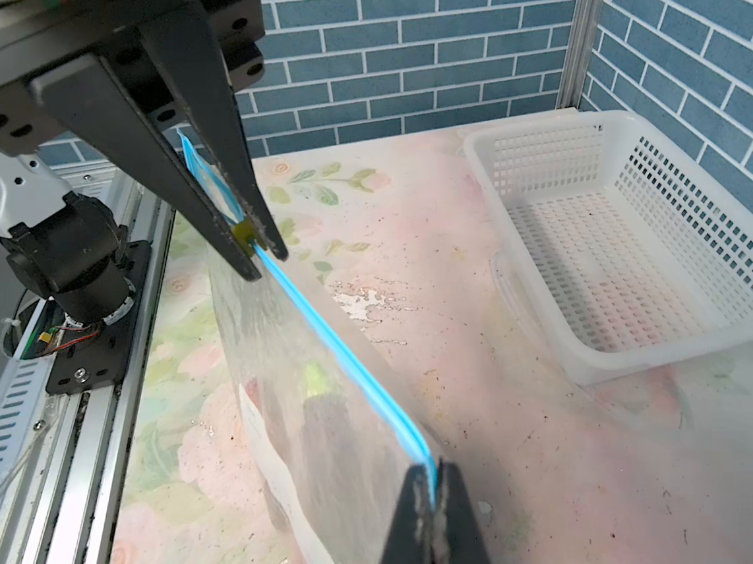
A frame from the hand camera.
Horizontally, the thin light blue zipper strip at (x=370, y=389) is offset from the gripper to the left.
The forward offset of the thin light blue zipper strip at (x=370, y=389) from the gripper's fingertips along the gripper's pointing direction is 0.7 cm.
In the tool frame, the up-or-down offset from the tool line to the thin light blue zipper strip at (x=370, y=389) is 2.0 cm up.
